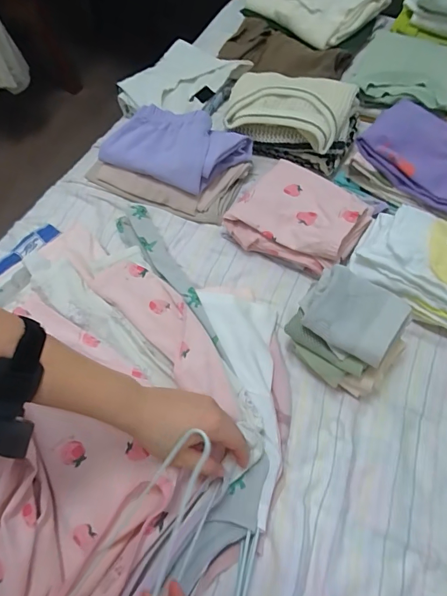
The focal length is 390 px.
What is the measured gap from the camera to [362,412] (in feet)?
1.62

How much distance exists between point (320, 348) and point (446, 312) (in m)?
0.17

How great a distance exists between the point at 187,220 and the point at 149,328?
21.7 centimetres

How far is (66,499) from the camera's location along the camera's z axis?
0.42 m

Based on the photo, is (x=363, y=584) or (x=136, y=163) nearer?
(x=363, y=584)

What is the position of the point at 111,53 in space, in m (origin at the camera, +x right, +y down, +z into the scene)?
(-0.432, -0.940, 1.460)

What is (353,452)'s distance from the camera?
1.558 feet

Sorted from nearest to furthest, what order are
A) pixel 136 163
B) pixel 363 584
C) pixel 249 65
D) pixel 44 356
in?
1. pixel 44 356
2. pixel 363 584
3. pixel 136 163
4. pixel 249 65

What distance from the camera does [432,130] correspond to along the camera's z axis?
62.5cm

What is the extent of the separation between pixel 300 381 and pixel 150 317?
208 millimetres

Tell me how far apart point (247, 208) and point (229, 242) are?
0.204ft

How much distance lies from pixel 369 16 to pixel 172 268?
67.7 centimetres

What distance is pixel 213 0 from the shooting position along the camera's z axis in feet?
3.44

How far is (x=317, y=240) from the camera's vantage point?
1.802 ft

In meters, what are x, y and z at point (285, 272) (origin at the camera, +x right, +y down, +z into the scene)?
(0.091, -0.038, 0.592)

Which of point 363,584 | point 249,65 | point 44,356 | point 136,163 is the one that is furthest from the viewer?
point 249,65

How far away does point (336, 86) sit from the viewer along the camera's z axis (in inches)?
25.91

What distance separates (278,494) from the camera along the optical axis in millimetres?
453

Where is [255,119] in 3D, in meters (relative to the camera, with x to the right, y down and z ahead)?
(0.051, -0.292, 0.637)

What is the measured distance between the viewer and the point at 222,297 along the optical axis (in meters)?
0.54

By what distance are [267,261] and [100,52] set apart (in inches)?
53.58

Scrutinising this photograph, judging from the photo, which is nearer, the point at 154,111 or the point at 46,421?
the point at 46,421

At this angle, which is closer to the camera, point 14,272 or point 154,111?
point 14,272
